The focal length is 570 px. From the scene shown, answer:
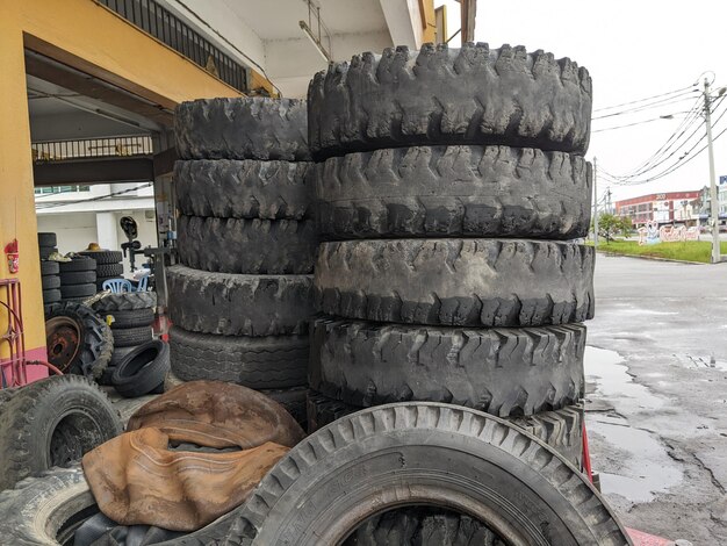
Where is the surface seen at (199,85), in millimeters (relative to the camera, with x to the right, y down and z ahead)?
(-2589, -2955, 8984)

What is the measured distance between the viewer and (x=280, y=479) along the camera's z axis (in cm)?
130

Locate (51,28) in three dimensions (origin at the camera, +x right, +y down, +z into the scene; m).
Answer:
(-3.00, -2.35, 5.48)

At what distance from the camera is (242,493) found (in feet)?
5.26

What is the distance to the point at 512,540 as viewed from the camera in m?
1.25

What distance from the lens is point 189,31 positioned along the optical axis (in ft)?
29.0

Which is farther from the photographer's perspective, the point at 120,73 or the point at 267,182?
the point at 120,73

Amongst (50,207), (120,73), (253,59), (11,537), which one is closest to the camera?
(11,537)

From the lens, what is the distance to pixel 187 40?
8734 millimetres

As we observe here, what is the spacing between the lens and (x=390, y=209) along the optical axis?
5.79ft

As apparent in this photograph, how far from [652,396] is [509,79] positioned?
4.64 metres

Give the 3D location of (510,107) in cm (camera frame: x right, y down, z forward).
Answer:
(44, -50, 171)

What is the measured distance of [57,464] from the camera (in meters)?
2.76

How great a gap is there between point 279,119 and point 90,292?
6360 millimetres

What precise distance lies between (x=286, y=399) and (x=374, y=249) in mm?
1199

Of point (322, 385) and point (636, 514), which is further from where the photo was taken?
point (636, 514)

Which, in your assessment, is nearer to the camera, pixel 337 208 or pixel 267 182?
pixel 337 208

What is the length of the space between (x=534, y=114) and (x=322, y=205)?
0.76 metres

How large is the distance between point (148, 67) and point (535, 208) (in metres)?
6.95

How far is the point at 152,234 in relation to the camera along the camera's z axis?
33.0 meters

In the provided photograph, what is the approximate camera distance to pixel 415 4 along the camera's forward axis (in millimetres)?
8578

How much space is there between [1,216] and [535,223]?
15.1 feet

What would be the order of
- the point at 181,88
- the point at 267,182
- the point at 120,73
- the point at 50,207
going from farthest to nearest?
the point at 50,207 → the point at 181,88 → the point at 120,73 → the point at 267,182
